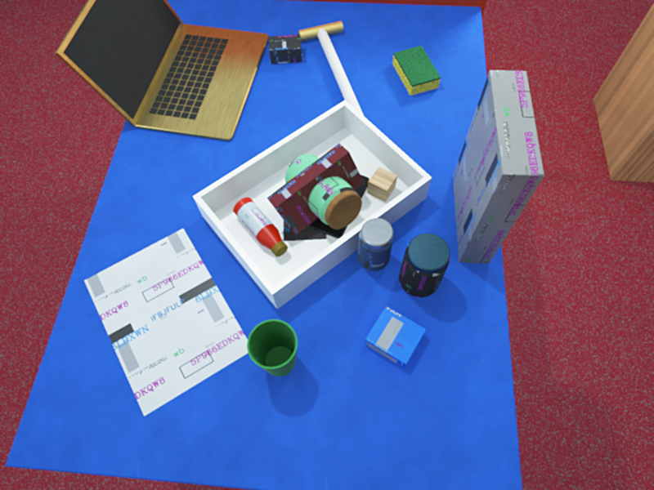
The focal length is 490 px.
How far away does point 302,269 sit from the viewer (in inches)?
34.23

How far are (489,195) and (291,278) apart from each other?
0.355 meters

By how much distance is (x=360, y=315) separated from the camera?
90.7 cm

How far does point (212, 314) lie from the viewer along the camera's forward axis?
0.914 meters

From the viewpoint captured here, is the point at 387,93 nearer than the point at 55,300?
Yes

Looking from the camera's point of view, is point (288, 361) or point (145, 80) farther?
point (145, 80)

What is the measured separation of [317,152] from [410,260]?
376 mm

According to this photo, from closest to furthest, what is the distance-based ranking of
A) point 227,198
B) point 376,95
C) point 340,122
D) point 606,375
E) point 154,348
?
point 154,348 → point 227,198 → point 340,122 → point 376,95 → point 606,375

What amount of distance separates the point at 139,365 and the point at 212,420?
16.9 cm

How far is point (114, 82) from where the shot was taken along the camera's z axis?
1.067 m

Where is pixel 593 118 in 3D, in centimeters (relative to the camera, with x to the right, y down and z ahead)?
(118.1, -56.2, 218.4)

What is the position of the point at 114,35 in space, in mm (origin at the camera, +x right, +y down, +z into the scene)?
(-462, -455, 1070)

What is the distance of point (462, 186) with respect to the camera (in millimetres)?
947

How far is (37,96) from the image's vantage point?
2.327 m

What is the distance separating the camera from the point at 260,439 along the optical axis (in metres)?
0.813

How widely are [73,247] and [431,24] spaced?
155.5 centimetres

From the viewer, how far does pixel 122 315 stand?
0.918 metres
